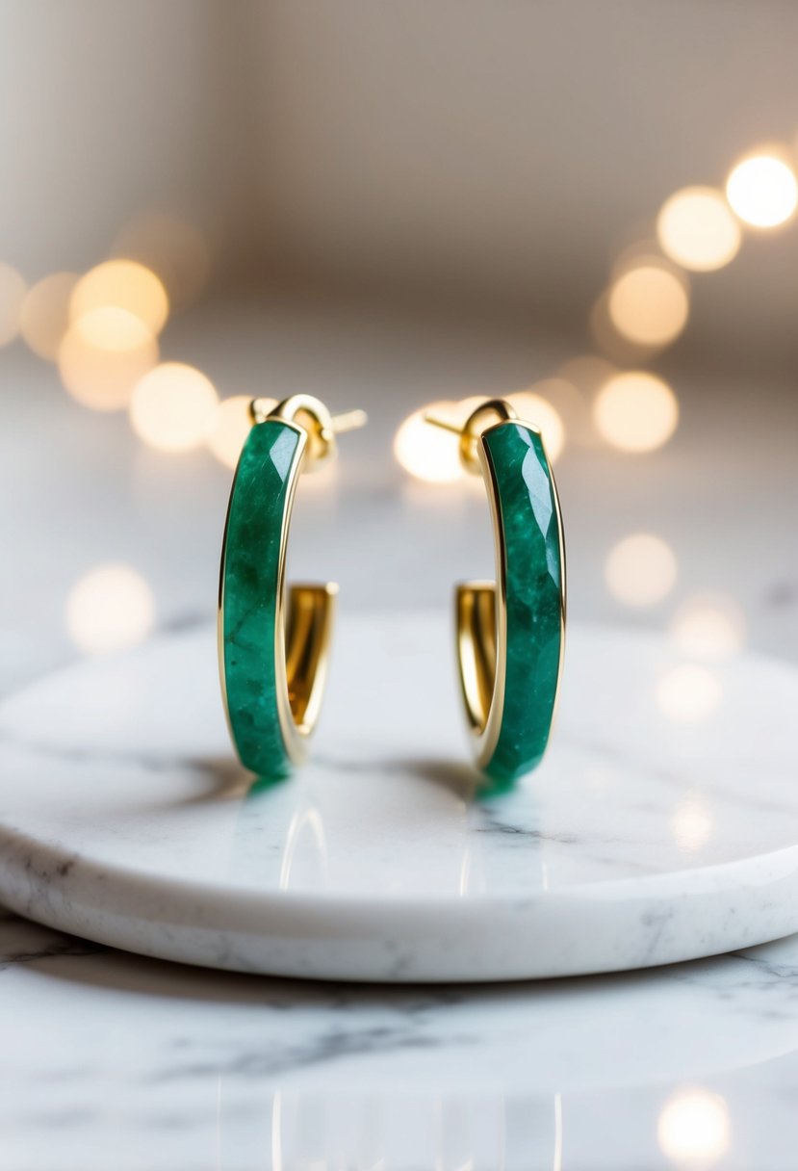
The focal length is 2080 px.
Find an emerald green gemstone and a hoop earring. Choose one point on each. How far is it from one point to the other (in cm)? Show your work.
Emerald green gemstone: pixel (527, 597), depth: about 13.7 cm
Hoop earring: pixel (261, 598), depth: about 13.7 cm
Difference across the image: about 1.8 cm
Depth difference = 13.7 - 13.7 = 0.0 cm
Distance = sqrt(difference across the image^2 + depth difference^2) = sqrt(1.8^2 + 0.0^2) = 1.8 cm
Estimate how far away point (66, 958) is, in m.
0.131
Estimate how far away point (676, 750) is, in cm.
14.9
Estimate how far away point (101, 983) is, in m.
0.128
